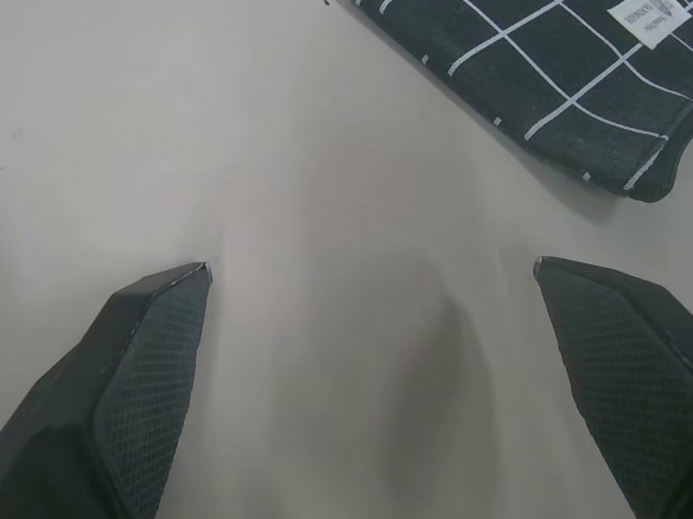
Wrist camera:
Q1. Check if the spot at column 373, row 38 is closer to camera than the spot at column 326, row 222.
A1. No.

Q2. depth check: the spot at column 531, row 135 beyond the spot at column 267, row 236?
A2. Yes.

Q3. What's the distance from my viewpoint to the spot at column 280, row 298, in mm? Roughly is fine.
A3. About 107mm.

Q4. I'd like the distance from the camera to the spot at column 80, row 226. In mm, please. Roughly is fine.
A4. About 100mm.

